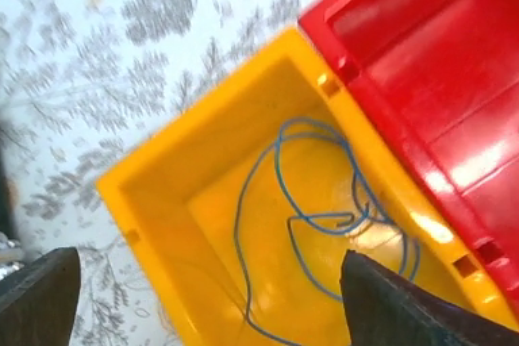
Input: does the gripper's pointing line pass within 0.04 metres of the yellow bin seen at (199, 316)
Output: No.
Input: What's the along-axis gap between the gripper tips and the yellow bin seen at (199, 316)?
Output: 1.2 inches.
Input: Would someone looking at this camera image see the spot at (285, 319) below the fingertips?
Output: Yes.
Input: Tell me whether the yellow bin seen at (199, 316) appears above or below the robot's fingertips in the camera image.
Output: Below.
